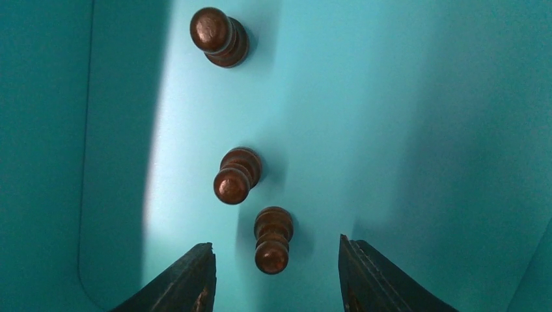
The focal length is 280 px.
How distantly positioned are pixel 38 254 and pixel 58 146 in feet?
0.127

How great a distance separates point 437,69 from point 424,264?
0.077 m

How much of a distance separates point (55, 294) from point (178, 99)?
9.0 cm

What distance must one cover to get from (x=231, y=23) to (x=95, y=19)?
2.22 inches

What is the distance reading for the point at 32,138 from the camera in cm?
8.5

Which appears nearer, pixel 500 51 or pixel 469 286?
pixel 500 51

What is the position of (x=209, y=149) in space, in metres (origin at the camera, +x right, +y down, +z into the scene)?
(-0.026, -0.004, 0.106)

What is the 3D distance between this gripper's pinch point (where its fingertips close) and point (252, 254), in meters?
0.024

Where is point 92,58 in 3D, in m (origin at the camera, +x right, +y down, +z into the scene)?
(-0.066, -0.036, 0.099)

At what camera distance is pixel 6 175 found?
8.0cm

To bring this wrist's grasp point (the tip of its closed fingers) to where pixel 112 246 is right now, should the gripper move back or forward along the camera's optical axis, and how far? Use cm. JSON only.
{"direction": "forward", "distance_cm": 2.1}

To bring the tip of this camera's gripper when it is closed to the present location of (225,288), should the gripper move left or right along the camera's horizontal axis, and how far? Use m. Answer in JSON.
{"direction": "left", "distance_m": 0.024}

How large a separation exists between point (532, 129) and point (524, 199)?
27mm

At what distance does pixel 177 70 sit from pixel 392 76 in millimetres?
76

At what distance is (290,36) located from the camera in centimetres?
9.6

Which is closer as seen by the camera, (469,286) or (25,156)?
(25,156)

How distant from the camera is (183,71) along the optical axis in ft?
0.326

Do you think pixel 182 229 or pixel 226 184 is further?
pixel 182 229

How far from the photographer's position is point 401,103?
3.93 inches

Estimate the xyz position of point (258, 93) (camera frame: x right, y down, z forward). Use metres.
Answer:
(-0.007, -0.023, 0.101)

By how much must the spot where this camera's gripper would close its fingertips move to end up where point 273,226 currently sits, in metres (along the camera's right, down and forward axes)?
(-0.003, -0.009, 0.005)

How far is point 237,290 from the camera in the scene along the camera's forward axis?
11.9cm

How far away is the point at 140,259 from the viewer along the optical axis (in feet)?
0.384

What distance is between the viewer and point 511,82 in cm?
9.7

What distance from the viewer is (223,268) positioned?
0.384 feet
